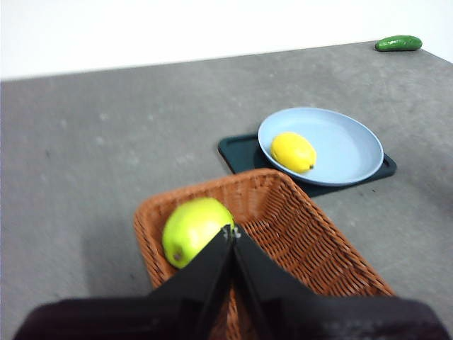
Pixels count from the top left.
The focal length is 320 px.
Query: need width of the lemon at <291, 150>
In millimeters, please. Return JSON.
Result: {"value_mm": 71}
